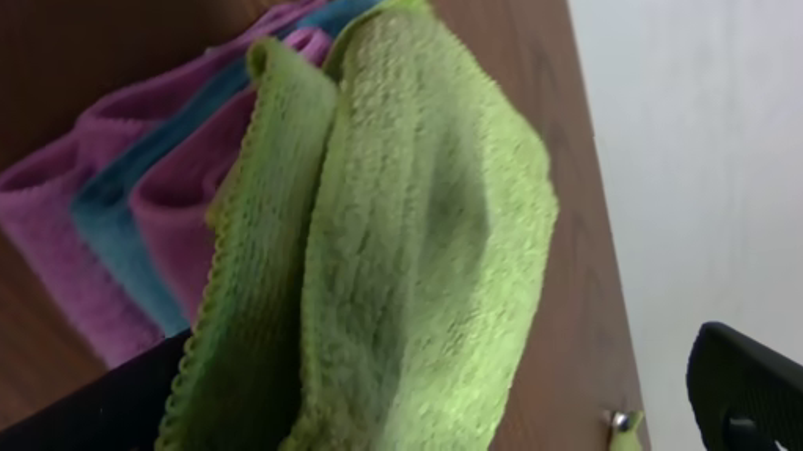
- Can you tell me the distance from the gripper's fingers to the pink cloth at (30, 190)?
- ~129 mm
